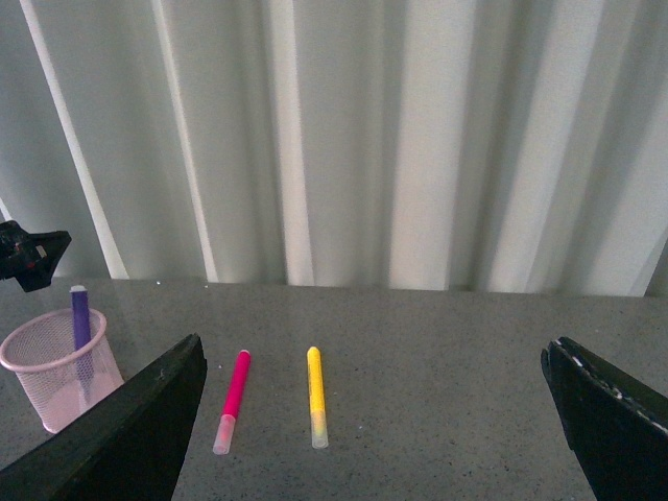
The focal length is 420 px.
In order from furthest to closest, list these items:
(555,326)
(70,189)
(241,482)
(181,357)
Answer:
(70,189) > (555,326) > (241,482) > (181,357)

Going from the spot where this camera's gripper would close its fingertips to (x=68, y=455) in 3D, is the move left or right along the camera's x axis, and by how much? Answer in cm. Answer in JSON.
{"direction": "left", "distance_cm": 4.8}

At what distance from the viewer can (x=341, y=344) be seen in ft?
1.753

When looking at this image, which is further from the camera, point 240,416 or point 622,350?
point 622,350

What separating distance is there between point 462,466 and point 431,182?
1.140 feet

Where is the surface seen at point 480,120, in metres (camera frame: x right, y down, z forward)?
(0.195, -0.180, 0.552)

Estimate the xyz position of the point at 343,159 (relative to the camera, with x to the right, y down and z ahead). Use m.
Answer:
(0.013, -0.132, 0.569)

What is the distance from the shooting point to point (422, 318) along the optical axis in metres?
0.583

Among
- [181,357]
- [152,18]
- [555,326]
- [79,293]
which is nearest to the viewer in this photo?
[181,357]

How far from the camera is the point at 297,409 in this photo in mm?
442

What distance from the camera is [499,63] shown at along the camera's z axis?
0.521 metres

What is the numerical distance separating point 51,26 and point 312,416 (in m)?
0.541

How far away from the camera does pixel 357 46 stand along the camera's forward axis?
19.93 inches

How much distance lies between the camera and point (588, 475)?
0.280 feet

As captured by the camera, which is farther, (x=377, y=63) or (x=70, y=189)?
(x=70, y=189)

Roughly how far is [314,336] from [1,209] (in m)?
0.519

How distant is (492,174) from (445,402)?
330 millimetres

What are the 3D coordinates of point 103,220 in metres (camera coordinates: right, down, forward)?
(-0.343, -0.052, 0.614)

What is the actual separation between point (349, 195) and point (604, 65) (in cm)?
35.4

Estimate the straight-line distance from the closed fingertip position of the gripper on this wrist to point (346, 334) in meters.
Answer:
0.461

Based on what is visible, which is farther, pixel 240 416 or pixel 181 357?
pixel 240 416

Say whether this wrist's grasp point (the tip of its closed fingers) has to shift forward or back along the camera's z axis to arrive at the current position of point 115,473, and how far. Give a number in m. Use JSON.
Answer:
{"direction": "back", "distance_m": 0.033}

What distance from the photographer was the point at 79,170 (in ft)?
1.870

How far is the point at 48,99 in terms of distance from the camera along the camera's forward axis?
0.569 meters

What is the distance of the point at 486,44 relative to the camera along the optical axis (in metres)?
0.502

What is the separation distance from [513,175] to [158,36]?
0.498 metres

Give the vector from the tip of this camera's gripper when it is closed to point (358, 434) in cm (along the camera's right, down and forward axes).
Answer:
(1.6, 15.7, 31.4)
